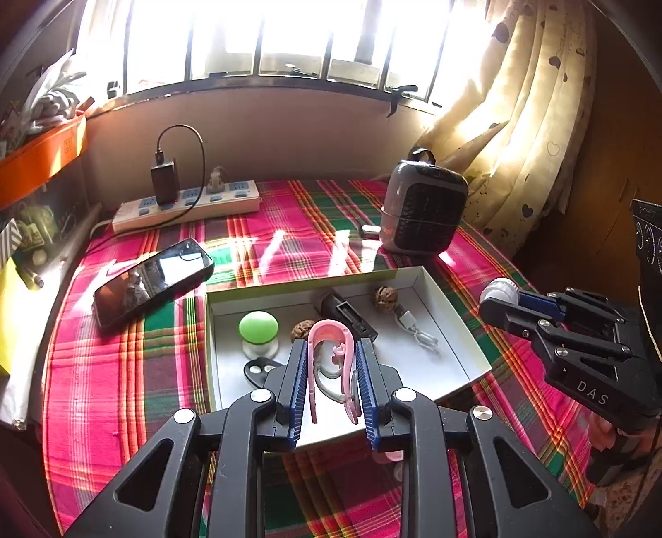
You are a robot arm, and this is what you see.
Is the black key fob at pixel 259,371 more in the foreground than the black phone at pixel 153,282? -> yes
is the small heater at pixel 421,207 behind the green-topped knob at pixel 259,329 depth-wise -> yes
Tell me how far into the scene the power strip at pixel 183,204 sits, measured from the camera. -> approx. 34.0 cm
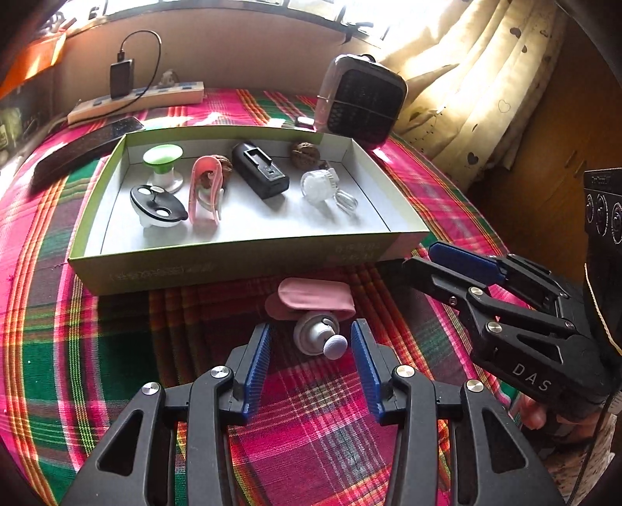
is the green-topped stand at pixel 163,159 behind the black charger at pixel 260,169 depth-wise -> no
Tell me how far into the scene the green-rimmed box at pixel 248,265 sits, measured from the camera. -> approx. 12.9 cm
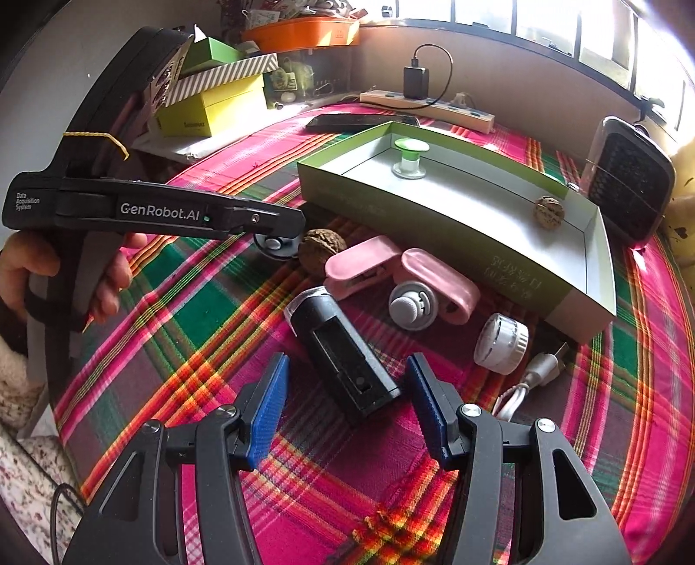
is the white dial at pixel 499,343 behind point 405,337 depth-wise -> no
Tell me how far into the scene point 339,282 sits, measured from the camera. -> approx. 13.7 cm
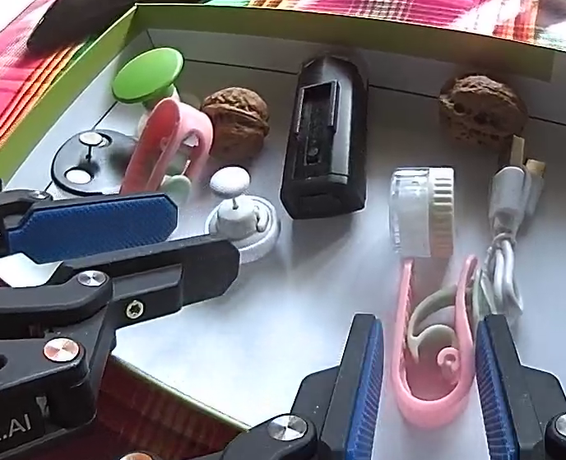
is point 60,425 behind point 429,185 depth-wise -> no
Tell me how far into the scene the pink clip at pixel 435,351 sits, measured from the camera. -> approx. 12.9 cm
